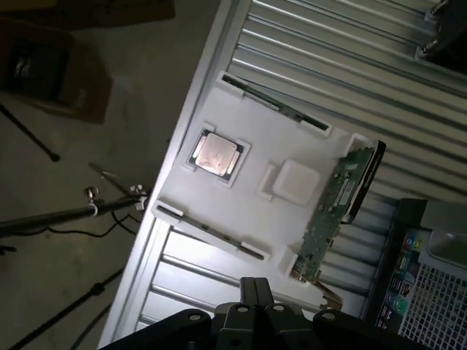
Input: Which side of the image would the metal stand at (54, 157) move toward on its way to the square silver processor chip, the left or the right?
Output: right
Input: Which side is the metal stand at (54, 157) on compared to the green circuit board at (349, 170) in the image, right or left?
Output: left
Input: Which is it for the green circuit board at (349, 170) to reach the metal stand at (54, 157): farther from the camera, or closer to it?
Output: farther
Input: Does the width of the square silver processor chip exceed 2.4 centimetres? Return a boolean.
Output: True
